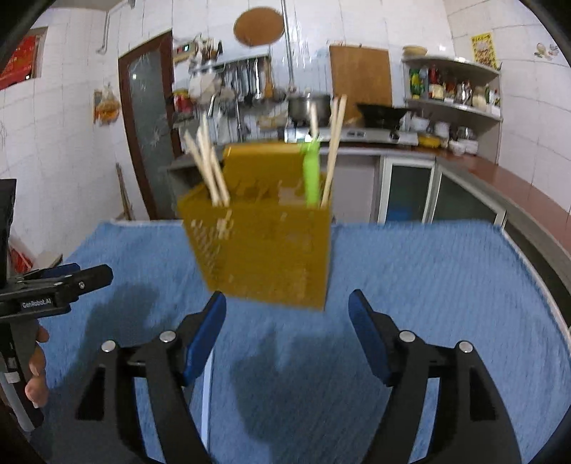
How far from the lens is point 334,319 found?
226mm

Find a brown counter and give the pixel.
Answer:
(518, 186)

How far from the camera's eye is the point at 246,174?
252 mm

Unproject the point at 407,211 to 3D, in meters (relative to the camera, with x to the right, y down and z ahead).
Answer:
(0.684, -0.130, 1.105)

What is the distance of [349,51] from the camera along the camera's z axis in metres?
1.07

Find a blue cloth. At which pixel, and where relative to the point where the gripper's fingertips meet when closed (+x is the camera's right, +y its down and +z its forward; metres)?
[428,286], offset (0.190, 0.033, 0.116)

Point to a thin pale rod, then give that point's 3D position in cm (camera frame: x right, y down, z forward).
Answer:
[206,393], at (-7.4, 14.7, 15.5)

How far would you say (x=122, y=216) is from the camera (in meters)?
1.83

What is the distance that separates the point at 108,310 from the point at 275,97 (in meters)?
1.50

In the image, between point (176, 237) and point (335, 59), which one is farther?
point (335, 59)

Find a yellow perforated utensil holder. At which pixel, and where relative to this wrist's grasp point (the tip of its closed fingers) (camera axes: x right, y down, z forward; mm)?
(271, 250), offset (-15, -22, 78)

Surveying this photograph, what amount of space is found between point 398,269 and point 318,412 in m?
0.22

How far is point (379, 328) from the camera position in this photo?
7.8cm

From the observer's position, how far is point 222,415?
139 millimetres

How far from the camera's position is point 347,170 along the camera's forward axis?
1.07m

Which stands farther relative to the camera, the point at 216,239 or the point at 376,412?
the point at 216,239

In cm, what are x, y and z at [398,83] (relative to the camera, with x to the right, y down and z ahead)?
(81.4, -109.6, 116.5)

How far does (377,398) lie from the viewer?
14.3cm

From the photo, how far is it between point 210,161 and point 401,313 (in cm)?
29.1

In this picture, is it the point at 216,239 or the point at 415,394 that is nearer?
the point at 415,394

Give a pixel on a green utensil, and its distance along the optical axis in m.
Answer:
[311,171], 0.216 m

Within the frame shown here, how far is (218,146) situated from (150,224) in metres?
1.11
